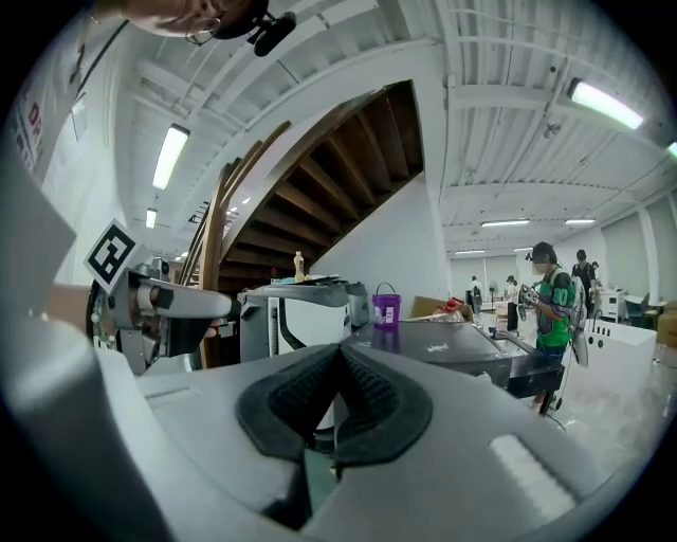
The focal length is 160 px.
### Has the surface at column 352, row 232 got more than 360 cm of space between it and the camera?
no

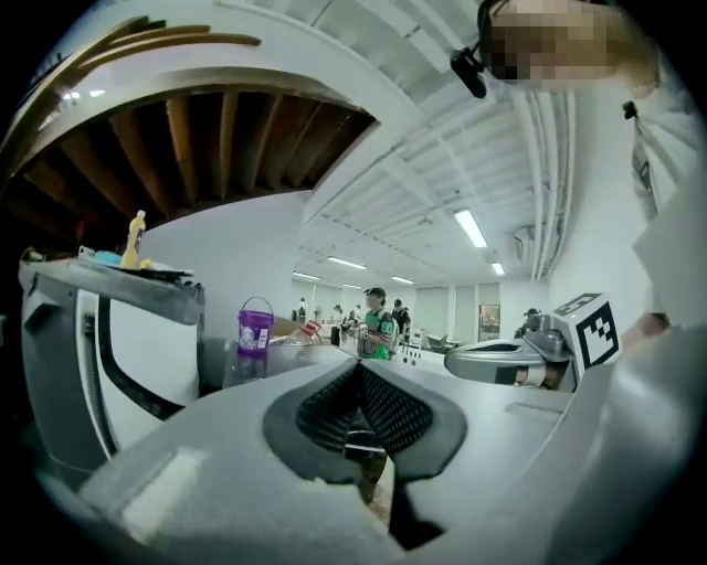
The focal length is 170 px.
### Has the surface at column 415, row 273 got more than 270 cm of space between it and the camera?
yes

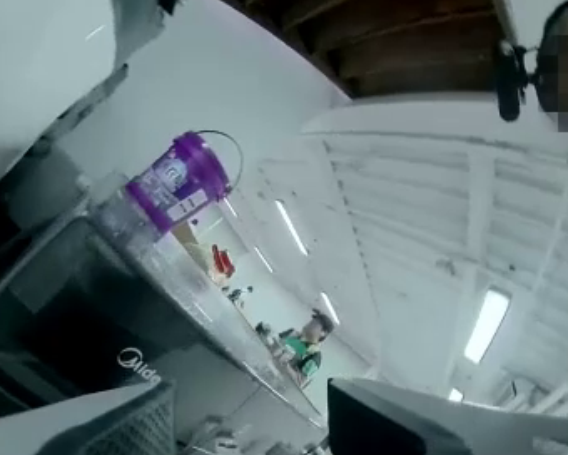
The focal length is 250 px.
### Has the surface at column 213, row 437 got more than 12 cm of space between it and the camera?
yes

